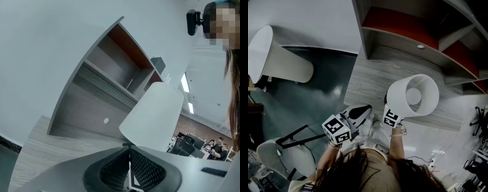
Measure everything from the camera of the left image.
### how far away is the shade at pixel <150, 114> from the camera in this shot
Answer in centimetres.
about 17.3 centimetres

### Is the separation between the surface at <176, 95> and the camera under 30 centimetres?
yes

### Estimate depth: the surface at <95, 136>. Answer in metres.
about 0.450 metres

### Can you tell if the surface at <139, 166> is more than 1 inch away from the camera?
yes

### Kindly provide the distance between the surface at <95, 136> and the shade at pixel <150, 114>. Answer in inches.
about 16.4 inches

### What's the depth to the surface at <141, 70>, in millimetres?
about 509 millimetres

